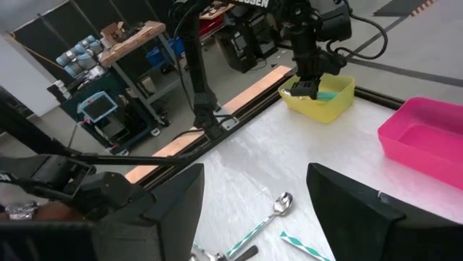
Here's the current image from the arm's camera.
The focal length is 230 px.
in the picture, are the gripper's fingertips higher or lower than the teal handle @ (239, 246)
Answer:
higher
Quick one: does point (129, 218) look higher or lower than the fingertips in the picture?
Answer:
lower
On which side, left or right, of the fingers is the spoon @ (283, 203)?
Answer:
right
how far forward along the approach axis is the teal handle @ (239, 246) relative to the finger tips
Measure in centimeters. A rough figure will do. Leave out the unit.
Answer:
26
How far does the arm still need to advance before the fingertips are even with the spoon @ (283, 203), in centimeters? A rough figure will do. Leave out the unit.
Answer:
30
